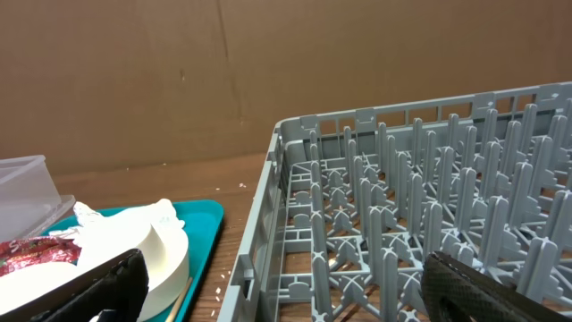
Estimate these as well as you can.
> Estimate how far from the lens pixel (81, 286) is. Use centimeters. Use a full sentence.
Pixel (81, 286) is at a depth of 6.8 cm.
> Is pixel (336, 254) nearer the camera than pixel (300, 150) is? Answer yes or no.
Yes
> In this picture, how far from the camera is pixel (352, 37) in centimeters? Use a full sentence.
The image puts pixel (352, 37) at a depth of 52.8 cm.
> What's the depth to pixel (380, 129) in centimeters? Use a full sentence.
The depth of pixel (380, 129) is 45.9 cm.
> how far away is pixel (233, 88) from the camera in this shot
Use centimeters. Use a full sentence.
Pixel (233, 88) sits 59.1 cm from the camera.
